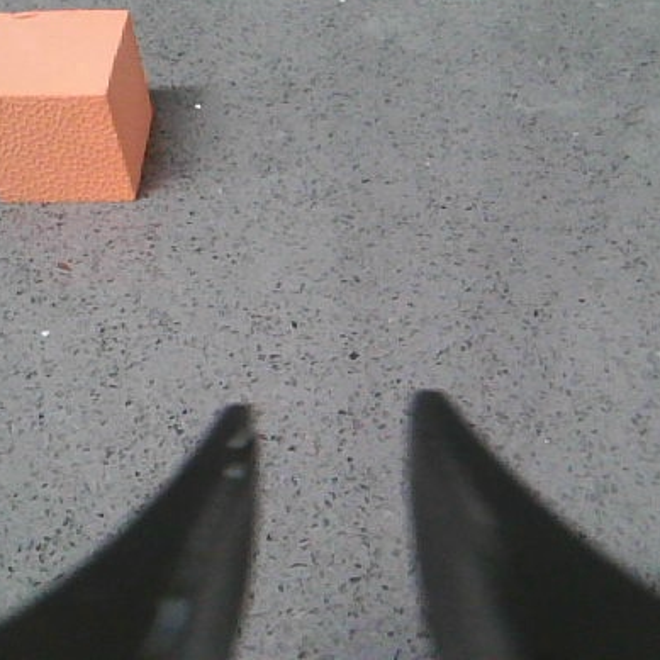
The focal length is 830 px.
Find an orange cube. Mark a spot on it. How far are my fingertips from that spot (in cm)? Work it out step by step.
Where the fingertips would meet: at (350, 462), depth ≈ 11.7 cm
Orange cube: at (53, 95), depth ≈ 32.8 cm
Forward = object depth − fingertip depth = 32.8 − 11.7 = 21.1 cm
Right of the fingertips ≈ -11.1 cm
Down from the fingertips ≈ -8.6 cm
Straight-line distance = √(forward² + right² + down²) = √(21.1² + (-11.1)² + (-8.6)²) = 25.3 cm
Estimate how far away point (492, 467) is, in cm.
9.2
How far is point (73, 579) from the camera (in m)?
0.07
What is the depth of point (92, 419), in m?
0.30
